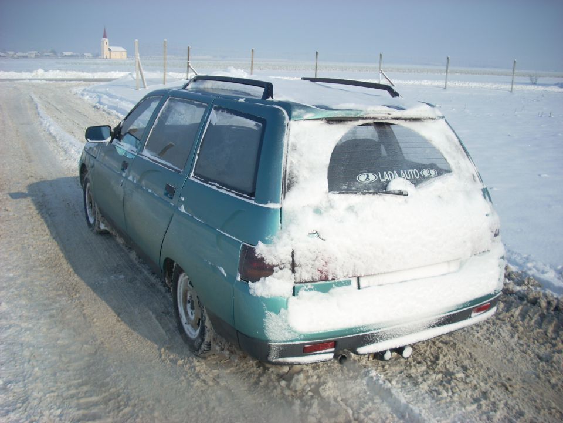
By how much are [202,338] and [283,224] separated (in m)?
1.16

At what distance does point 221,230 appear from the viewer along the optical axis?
2.72 meters

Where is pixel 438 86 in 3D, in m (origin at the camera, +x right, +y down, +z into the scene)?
(10.36, -8.24, 31.70)

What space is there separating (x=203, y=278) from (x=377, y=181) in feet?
3.81

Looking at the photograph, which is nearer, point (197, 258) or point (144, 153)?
point (197, 258)

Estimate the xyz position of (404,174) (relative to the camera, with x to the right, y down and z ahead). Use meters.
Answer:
(0.73, -0.22, 2.84)

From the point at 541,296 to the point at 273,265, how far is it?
9.05 feet

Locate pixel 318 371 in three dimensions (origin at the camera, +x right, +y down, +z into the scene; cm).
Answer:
(24, 103, 310)

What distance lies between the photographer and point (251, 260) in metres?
2.48

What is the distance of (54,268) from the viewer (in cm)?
463

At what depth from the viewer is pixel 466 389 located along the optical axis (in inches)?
115

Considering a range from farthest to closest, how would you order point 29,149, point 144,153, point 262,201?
1. point 29,149
2. point 144,153
3. point 262,201

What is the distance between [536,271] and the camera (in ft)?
14.5

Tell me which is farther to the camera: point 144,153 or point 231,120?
point 144,153

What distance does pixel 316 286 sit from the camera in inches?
97.9

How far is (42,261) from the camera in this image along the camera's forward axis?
15.7 feet

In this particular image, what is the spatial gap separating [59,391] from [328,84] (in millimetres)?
3812

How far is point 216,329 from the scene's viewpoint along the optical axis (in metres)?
2.90

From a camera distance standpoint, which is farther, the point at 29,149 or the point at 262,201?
the point at 29,149

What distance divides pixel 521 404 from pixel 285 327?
1.51 metres

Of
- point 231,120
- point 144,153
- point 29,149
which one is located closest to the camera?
point 231,120

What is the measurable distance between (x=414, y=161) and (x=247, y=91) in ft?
4.51

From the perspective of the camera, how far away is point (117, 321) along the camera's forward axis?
12.2 feet
